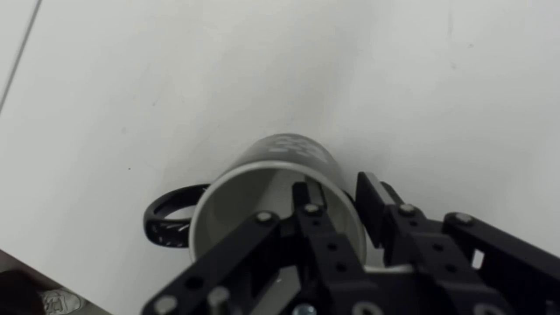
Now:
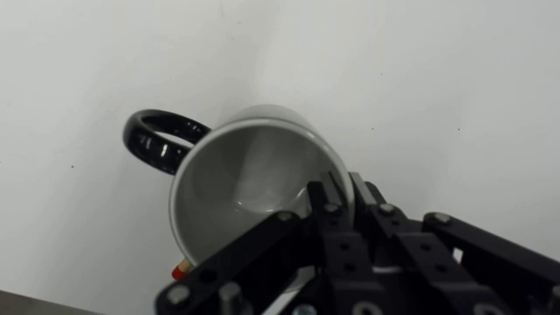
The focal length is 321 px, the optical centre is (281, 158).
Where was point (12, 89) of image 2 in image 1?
[164, 85]
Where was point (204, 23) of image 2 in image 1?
[418, 37]
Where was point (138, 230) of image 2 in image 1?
hidden
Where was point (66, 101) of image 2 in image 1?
[220, 110]
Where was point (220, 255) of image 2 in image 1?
on the gripper
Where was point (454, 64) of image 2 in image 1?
out of view
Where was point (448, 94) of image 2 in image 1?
out of view
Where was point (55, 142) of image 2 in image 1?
[197, 157]
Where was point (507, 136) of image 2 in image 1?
out of view
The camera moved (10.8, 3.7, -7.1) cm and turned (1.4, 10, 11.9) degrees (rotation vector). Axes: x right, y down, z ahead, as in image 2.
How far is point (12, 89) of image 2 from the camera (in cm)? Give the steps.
Same point in image 1: (164, 85)
Lens distortion: small
Without the rotation = (164, 85) rotated by (-1.4, -10, -11.9) degrees = (83, 121)
Parallax in x = 83 - 12 = 71 px
Pixels from centre = 83 - 281 = -198 px
Depth = (focal length × move right - pixels from centre × move ahead) / parallax = (321 × 10.8 - (-198) × (-7.1)) / 71 = (3466.8 - 1405.8) / 71 = 2061 / 71 = 29.0 cm
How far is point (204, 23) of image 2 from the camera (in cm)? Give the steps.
Same point in image 1: (418, 37)
Lens distortion: small
Without the rotation = (418, 37) rotated by (-1.4, -10, -11.9) degrees = (330, 33)
Parallax in x = 330 - 204 = 126 px
Pixels from centre = 330 - 281 = 49 px
Depth = (focal length × move right - pixels from centre × move ahead) / parallax = (321 × 10.8 - 49 × (-7.1)) / 126 = (3466.8 - (-347.9)) / 126 = 3814.7 / 126 = 30.3 cm
